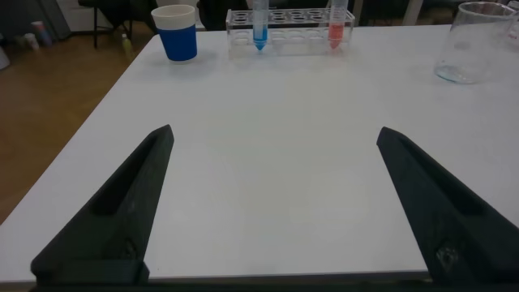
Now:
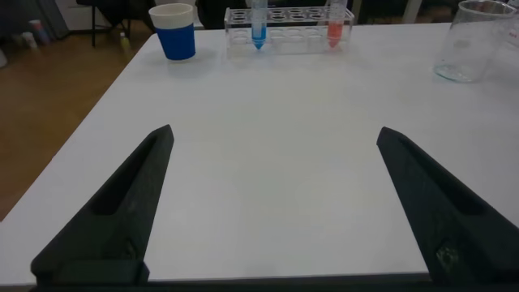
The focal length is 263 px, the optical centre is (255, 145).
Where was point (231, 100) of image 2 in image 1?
[232, 101]
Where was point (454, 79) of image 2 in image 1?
[454, 81]
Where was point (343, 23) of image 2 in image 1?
[344, 25]
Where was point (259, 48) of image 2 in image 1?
[260, 49]
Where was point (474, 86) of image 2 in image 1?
[475, 87]
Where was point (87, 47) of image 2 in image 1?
[89, 48]
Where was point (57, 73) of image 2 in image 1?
[59, 74]
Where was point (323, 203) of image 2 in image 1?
[324, 202]
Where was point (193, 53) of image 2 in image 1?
[195, 54]
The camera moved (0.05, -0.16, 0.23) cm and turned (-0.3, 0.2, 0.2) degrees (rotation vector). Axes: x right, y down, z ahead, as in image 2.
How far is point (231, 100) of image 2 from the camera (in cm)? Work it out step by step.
Match in image 1: (232, 101)
Lens distortion: small
Corrected for the turn = (232, 101) rotated by (0.3, -0.2, -0.2) degrees = (231, 100)
Shift in x = 231 − 231 = 0 px, too small to triangulate
Depth by eye ≈ 40.6 cm
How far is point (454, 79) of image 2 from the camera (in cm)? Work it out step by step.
Match in image 1: (454, 81)
Lens distortion: small
Corrected for the turn = (454, 81) rotated by (0.3, -0.2, -0.2) degrees = (453, 79)
Shift in x = 453 − 454 = -1 px, too small to triangulate
Depth by eye ≈ 42.8 cm
